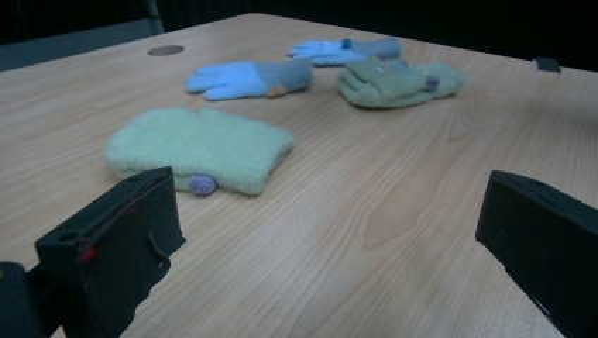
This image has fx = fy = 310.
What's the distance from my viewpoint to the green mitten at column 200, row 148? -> 19.9cm.
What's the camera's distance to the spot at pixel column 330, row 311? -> 12.9cm.
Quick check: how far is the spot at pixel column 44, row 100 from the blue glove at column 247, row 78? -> 20.4cm.
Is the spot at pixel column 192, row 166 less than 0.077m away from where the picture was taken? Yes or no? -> No.
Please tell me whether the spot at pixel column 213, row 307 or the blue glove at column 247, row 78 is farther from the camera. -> The blue glove at column 247, row 78.
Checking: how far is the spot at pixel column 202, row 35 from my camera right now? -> 48.2cm.
